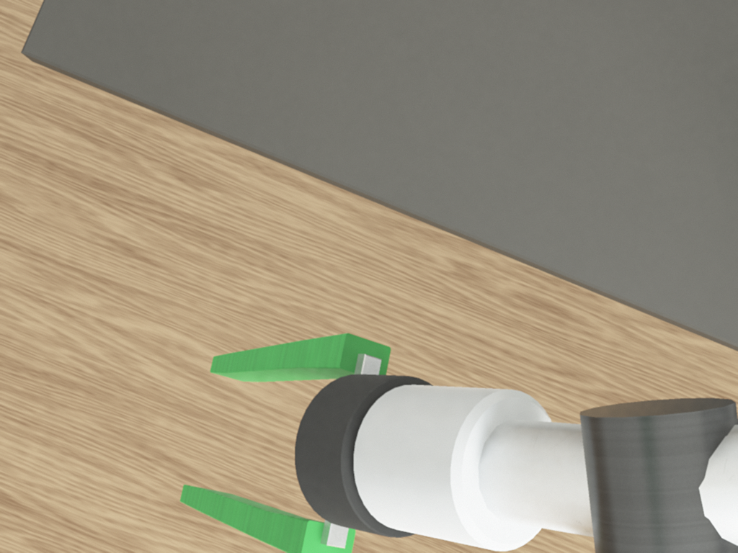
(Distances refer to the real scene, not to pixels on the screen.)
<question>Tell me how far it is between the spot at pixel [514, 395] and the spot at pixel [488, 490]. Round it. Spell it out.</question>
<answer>four centimetres</answer>
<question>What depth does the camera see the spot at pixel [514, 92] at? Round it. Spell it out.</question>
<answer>seventy-five centimetres</answer>
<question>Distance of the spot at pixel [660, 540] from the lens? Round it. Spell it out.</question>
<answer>thirty-three centimetres</answer>
